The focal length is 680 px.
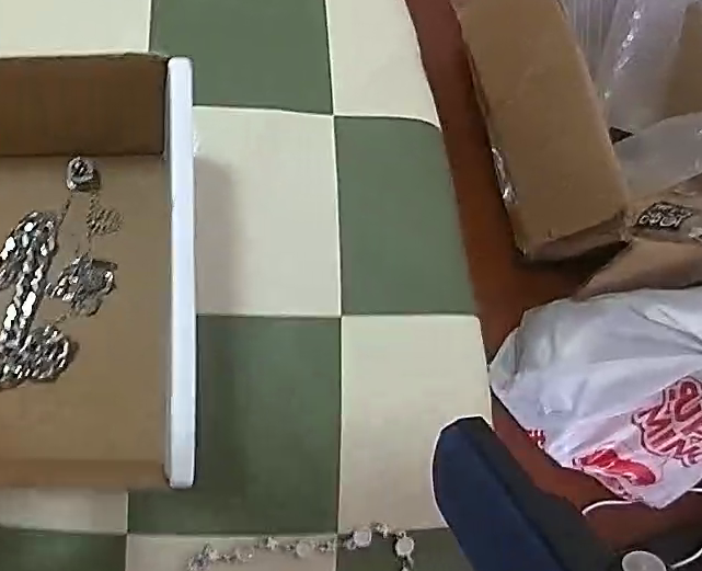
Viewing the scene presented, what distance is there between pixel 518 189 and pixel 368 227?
470 millimetres

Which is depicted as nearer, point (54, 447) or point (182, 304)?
point (182, 304)

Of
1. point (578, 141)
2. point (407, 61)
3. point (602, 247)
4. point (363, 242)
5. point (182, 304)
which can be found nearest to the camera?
point (182, 304)

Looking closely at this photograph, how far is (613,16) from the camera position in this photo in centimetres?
71.6

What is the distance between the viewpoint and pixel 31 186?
0.229 metres

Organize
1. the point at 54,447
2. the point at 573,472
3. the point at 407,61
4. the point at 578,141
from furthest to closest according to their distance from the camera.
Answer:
the point at 573,472 > the point at 578,141 > the point at 407,61 > the point at 54,447

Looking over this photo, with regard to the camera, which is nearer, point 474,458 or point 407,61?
point 474,458

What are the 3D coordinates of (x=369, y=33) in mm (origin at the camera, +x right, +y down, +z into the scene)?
(12, -108, 281)

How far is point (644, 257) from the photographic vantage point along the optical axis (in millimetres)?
624

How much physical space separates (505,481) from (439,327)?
0.549 feet

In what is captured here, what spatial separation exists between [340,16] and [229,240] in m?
0.113

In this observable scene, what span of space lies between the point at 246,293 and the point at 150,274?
36 mm

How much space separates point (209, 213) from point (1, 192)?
0.080m

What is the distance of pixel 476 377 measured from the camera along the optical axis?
0.870 ft

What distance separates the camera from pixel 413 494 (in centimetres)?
24.9

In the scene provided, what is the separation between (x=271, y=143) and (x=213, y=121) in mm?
24

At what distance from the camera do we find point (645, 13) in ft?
2.280

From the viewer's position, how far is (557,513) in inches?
3.57

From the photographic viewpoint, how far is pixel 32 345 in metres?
0.218

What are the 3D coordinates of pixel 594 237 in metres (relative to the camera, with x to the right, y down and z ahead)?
(0.250, -0.043, 0.654)

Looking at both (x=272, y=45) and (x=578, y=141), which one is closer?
(x=272, y=45)

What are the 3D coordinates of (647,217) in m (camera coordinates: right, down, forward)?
(0.321, -0.063, 0.669)

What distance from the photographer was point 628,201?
600mm
